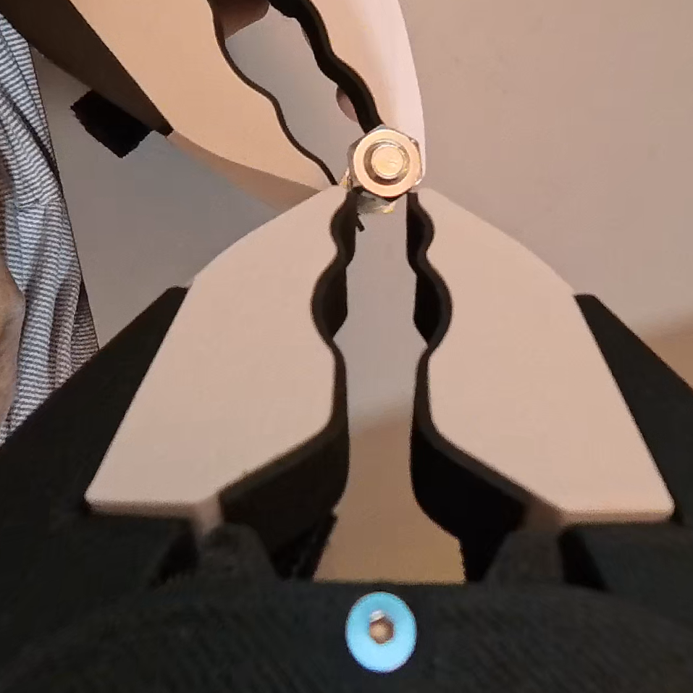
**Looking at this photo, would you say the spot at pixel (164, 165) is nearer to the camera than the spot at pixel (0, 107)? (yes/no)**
yes

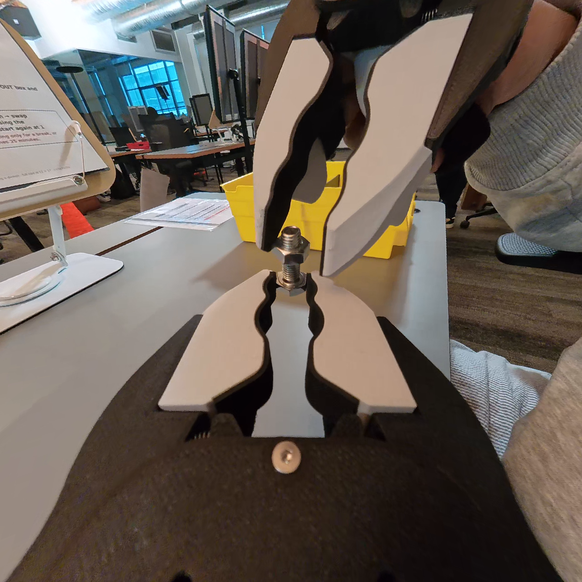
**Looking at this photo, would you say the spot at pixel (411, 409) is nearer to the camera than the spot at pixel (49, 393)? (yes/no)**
yes

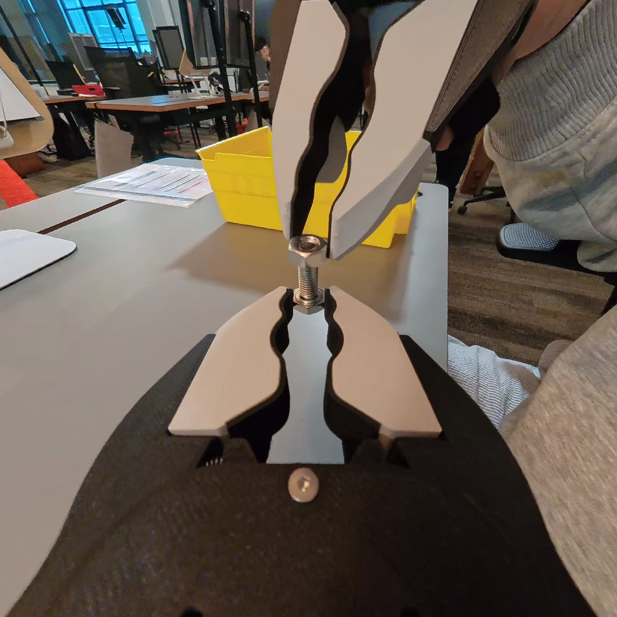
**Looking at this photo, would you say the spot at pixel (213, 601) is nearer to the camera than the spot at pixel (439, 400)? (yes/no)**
yes

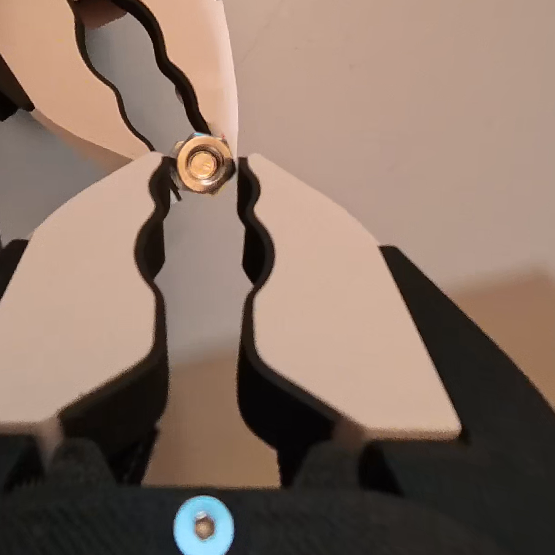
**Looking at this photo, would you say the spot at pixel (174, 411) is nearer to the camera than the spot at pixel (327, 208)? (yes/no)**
no

